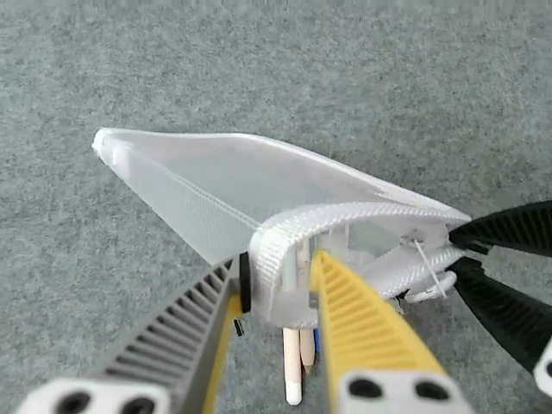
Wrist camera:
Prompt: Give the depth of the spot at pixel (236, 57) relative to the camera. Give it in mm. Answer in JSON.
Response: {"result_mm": 323}

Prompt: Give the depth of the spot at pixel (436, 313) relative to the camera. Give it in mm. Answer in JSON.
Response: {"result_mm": 296}

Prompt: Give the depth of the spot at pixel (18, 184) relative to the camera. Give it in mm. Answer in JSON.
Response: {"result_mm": 289}

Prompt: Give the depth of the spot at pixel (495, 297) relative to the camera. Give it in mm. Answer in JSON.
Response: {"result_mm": 149}

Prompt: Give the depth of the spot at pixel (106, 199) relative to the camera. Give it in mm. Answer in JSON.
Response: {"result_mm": 292}

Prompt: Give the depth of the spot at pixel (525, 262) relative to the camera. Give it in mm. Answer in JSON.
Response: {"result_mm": 310}

